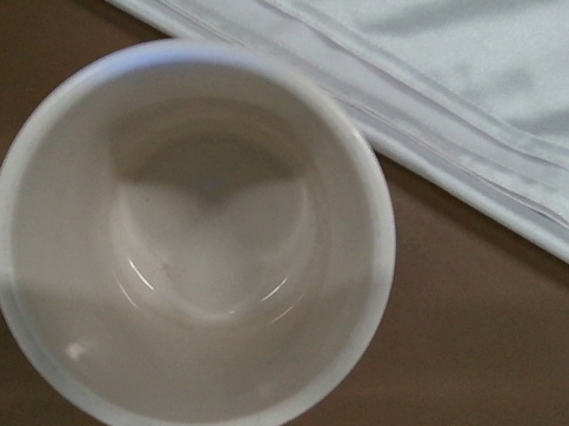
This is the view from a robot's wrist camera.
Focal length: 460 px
The breadth of the mug is about 105 mm.
In camera coordinates, the mug has a depth of 184 mm.
